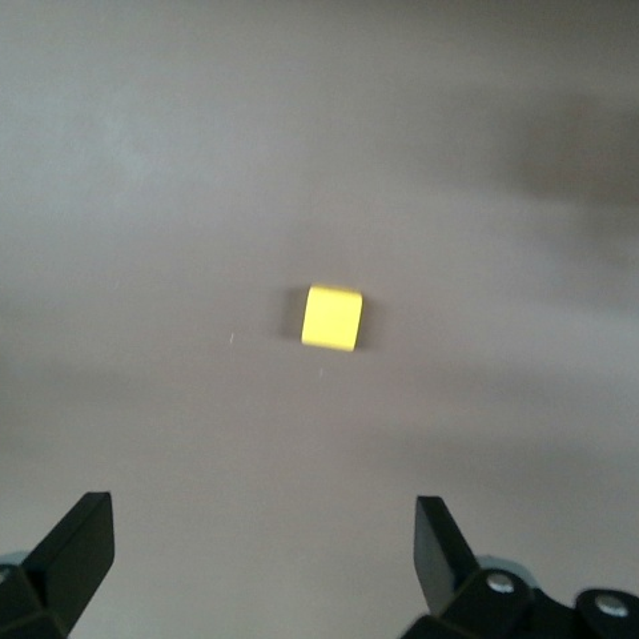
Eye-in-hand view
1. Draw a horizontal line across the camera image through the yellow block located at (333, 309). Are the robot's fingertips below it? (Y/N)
Y
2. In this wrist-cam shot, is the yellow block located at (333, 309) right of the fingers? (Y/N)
Y
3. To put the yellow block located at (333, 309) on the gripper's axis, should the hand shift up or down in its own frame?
Up
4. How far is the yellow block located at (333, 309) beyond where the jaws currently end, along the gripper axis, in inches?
About 12.7 in
